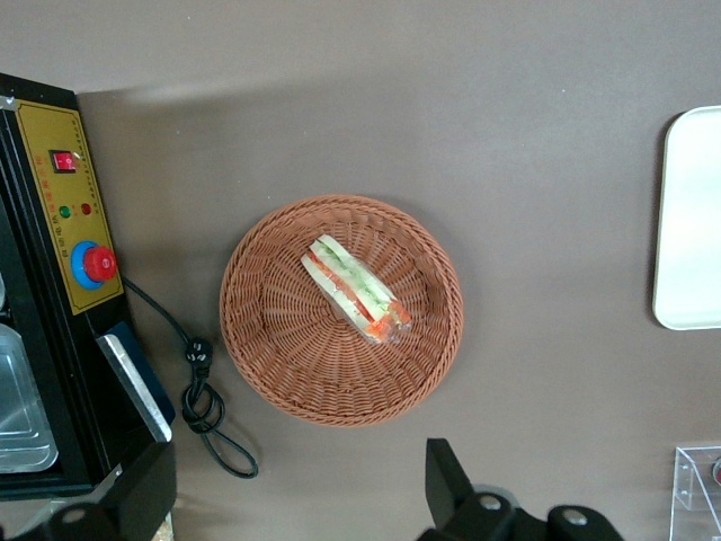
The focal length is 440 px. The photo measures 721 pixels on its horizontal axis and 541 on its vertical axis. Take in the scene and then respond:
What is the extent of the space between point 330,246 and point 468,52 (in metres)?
0.272

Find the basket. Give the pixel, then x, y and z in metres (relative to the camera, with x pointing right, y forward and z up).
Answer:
[282,338], at (-0.108, 0.582, -0.083)

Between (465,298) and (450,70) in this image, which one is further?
(465,298)

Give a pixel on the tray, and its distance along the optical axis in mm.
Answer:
(688, 214), 514 mm

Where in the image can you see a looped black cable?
(208,417)

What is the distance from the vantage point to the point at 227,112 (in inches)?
20.83

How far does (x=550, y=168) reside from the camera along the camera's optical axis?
0.519 metres

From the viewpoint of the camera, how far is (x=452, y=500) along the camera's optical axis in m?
0.113

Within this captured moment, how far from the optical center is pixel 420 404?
602mm

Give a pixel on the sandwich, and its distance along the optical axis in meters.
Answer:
(354, 291), 0.464 meters

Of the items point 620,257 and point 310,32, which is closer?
point 310,32

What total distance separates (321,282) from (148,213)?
25.7 centimetres

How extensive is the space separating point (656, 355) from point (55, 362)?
0.723 metres

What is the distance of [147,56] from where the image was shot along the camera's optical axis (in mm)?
520

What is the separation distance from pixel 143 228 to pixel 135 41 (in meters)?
0.224

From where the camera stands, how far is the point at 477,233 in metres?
0.543

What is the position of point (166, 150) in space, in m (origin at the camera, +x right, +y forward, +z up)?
(-0.247, 0.545, 0.157)

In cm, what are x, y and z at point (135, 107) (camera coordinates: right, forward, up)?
(-28.0, 53.5, 20.7)

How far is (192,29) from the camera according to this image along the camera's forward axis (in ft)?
1.674

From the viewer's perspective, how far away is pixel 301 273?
0.559 metres

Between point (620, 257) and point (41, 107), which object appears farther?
point (620, 257)
